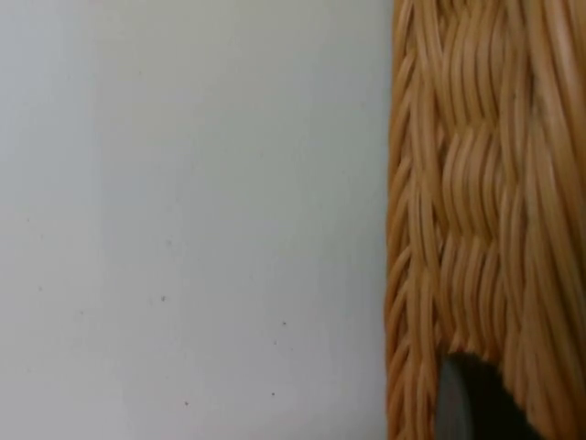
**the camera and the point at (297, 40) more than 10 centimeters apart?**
Yes.

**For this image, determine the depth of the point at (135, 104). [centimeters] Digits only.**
15.5

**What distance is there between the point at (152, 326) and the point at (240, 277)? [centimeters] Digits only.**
2.9

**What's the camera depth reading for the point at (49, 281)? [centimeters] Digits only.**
14.4

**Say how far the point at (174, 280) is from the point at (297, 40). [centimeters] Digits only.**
8.4

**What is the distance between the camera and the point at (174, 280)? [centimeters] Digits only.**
16.0

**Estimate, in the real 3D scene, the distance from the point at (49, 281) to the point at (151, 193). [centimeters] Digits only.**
3.5

